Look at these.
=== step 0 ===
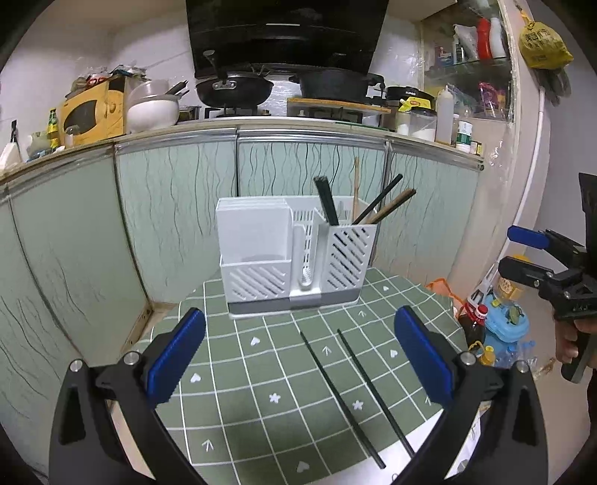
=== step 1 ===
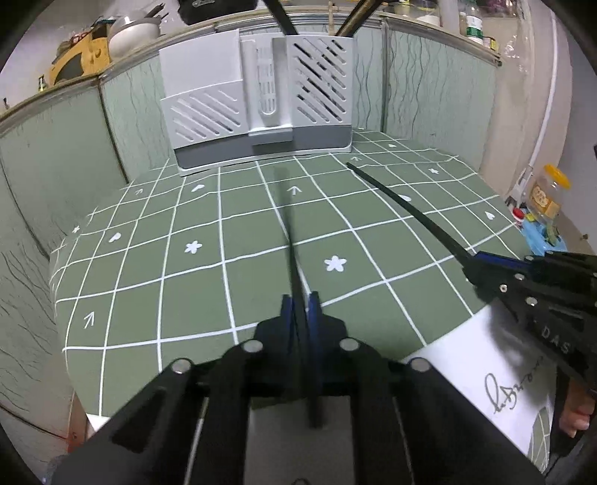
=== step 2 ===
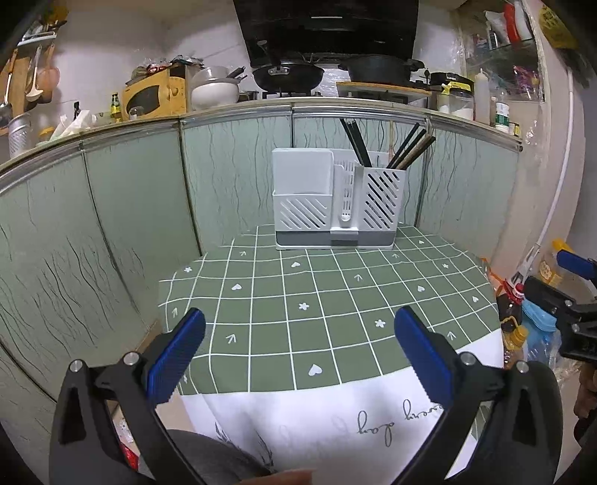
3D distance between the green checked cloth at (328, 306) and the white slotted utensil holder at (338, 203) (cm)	18.7
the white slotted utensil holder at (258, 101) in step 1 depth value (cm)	22.9
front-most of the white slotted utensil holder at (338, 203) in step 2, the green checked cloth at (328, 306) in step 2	green checked cloth
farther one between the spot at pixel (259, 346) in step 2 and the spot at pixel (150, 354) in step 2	spot at pixel (259, 346) in step 2
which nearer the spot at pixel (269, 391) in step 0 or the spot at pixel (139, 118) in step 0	spot at pixel (269, 391) in step 0
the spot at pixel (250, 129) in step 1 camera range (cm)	25.2
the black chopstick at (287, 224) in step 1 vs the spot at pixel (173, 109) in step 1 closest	black chopstick at (287, 224) in step 1
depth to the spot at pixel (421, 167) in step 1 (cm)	26.2
